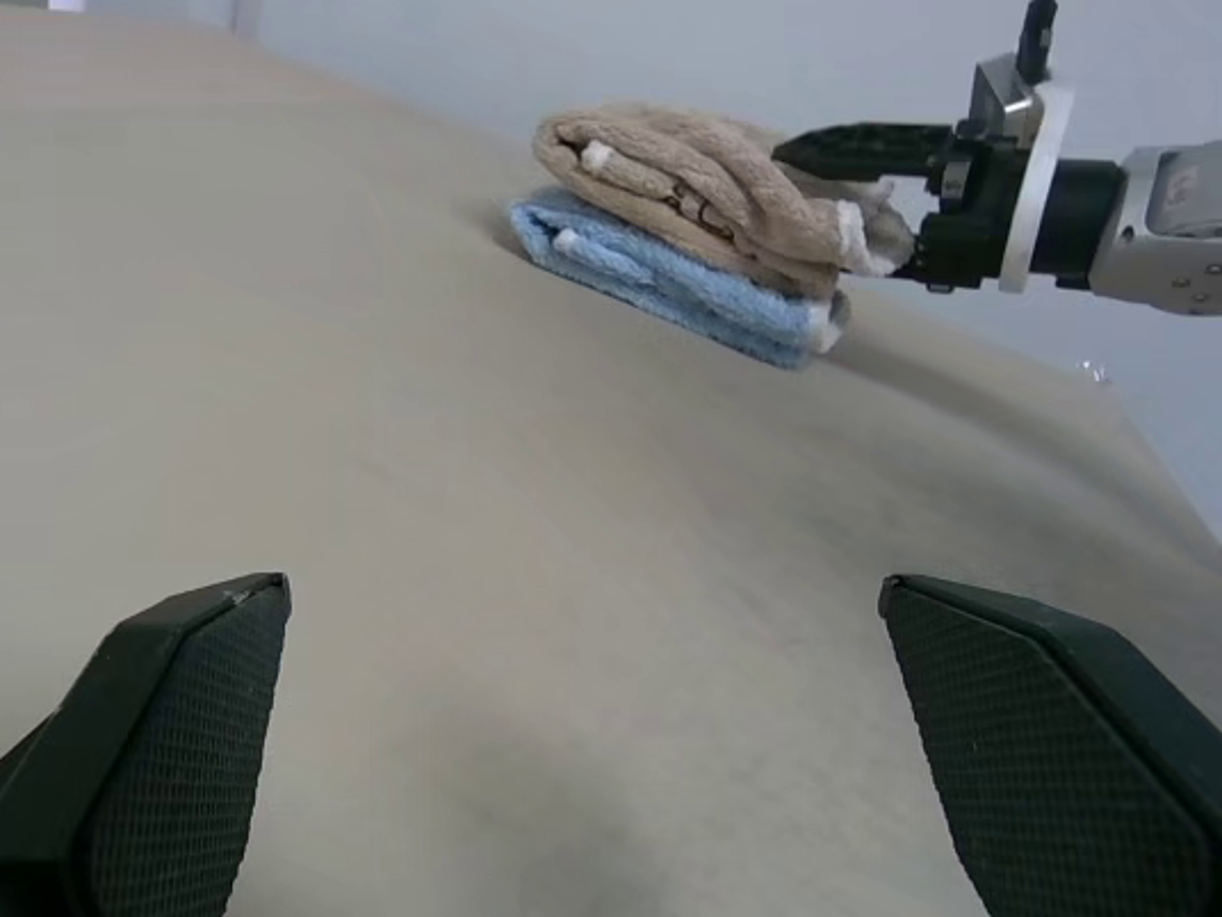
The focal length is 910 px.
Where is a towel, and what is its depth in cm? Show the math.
Position in the image: (571, 240)
Opposite edges: (512, 218), (836, 340)
Size in the image = sqrt((836 - 512)^2 + (340 - 218)^2) = 346 px
Physical size ≈ 16.9 cm
Distance from the camera = focal length * physical size / size in the image = 910 * 16.9 / 346 = 44.4 cm
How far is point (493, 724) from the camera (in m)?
0.17
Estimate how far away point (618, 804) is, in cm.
16.3
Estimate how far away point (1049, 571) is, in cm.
32.5
